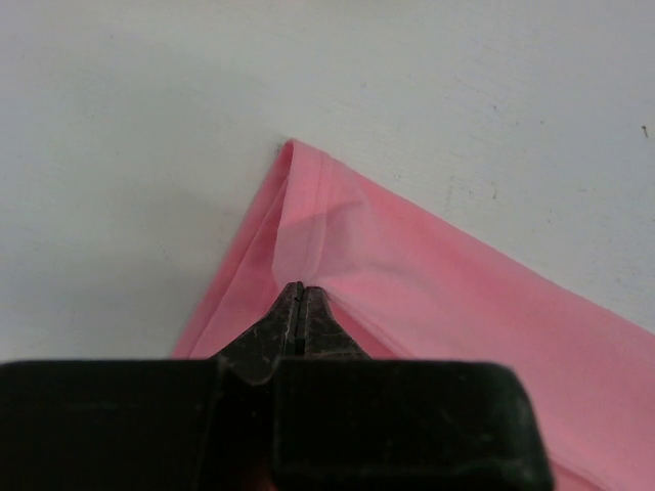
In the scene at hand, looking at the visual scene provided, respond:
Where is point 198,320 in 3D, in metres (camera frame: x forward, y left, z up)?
(0.212, 0.064, -0.038)

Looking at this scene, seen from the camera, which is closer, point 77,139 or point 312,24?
point 77,139

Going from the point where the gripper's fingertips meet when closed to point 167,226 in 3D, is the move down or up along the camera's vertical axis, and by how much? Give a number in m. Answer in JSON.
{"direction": "up", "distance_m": 0.029}

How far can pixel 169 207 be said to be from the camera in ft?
0.707

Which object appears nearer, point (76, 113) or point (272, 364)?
point (272, 364)

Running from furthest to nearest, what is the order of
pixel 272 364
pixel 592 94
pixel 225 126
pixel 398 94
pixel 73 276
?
1. pixel 592 94
2. pixel 398 94
3. pixel 225 126
4. pixel 73 276
5. pixel 272 364

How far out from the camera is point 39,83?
0.207 m

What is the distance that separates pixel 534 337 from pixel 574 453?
0.080 m

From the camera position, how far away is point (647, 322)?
0.277m

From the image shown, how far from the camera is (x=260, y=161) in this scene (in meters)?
0.229

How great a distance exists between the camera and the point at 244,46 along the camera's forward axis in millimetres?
234

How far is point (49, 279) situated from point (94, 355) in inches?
1.74

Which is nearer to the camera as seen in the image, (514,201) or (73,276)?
(73,276)

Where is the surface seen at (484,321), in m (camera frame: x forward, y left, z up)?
(0.249, -0.102, -0.045)

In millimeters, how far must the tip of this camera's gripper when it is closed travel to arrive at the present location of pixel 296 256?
74

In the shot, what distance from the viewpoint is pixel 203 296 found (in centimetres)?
21.4

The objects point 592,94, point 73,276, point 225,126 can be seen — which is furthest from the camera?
point 592,94

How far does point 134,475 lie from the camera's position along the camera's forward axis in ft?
0.097

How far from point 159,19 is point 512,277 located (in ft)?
0.856

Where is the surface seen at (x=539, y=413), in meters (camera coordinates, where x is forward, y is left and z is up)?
(0.252, -0.140, -0.104)

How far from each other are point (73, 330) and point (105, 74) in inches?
5.39

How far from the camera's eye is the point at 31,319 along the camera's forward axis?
0.642 ft

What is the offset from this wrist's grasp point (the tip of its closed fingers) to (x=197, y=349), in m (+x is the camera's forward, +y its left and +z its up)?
(0.058, 0.058, -0.035)

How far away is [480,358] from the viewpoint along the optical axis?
246 mm

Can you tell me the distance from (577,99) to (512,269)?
13.8 centimetres

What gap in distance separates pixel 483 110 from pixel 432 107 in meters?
0.038

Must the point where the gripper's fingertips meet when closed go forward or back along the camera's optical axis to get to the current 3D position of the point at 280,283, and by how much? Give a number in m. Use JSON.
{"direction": "forward", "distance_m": 0.069}
